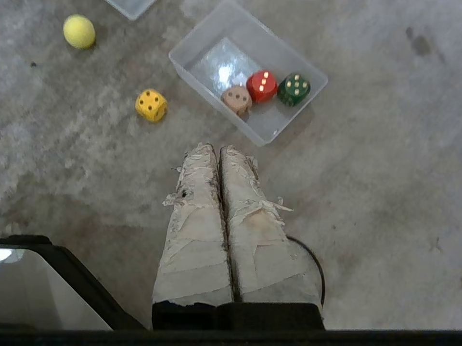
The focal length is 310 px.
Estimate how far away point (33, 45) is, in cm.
71.3
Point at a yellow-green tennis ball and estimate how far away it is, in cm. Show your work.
Location: (79, 29)
Edges: (63, 31), (95, 31)
Span in pixels = 95 - 63 = 32 px
Real span: about 6.5 cm
Depth = focal length * real span / span in pixels = 310 * 6.5 / 32 = 63.0 cm
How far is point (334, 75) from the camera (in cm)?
66.5
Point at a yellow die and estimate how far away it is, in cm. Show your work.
Location: (151, 104)
Edges: (138, 95), (164, 114)
Span in pixels = sqrt((164 - 138)^2 + (114 - 95)^2) = 32 px
Real span: about 6.3 cm
Depth = focal length * real span / span in pixels = 310 * 6.3 / 32 = 61.0 cm
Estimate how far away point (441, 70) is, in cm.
65.8
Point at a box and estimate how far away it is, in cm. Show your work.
Location: (230, 47)
Edges: (196, 25), (296, 115)
Span in pixels = sqrt((296 - 196)^2 + (115 - 25)^2) = 135 px
Real span: about 27.8 cm
Depth = focal length * real span / span in pixels = 310 * 27.8 / 135 = 63.8 cm
